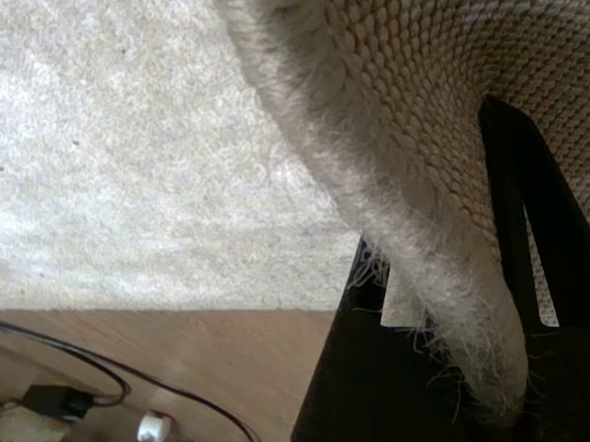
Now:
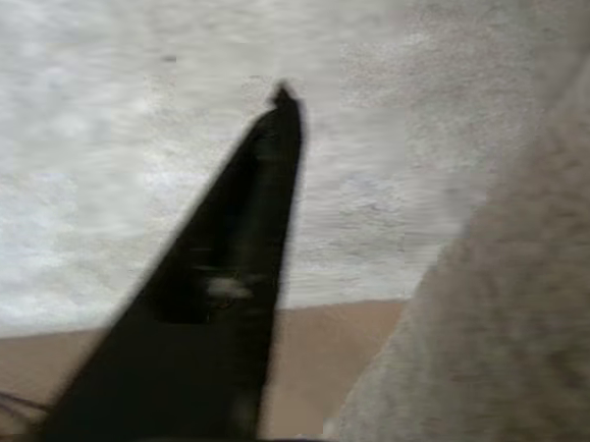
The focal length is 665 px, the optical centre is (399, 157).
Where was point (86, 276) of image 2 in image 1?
[199, 262]
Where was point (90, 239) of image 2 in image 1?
[207, 229]
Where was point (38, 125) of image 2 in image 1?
[171, 118]
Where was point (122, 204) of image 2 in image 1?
[244, 198]
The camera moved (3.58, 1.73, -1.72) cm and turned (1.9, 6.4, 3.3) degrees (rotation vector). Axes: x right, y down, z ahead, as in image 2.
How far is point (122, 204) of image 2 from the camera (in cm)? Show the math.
Same point in image 1: (244, 198)
Lens distortion: small
Corrected for the turn = (244, 198) rotated by (-1.9, -6.4, -3.3) degrees = (166, 233)
Disparity in x = 166 − 122 = 44 px
Pixels from centre = 166 − 399 = -233 px
Depth = (focal length × move right − pixels from centre × move ahead) / disparity = (665 × 3.58 − (-233) × (-1.72)) / 44 = (2380.7 − 400.76) / 44 = 1979.94 / 44 = 45.0 cm
